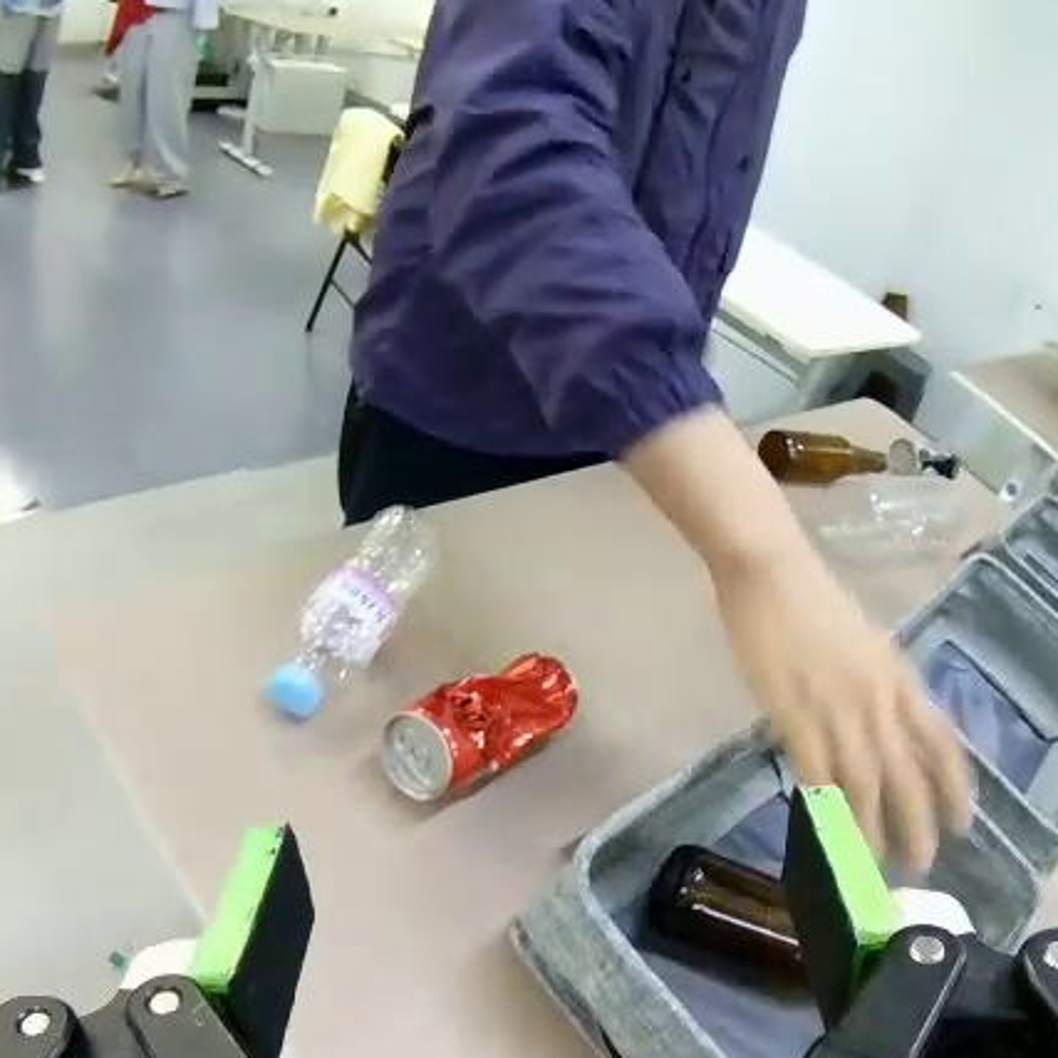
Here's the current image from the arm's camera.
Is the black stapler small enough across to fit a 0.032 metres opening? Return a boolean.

I don't see a black stapler.

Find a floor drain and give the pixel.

I don't see any floor drain in this image.

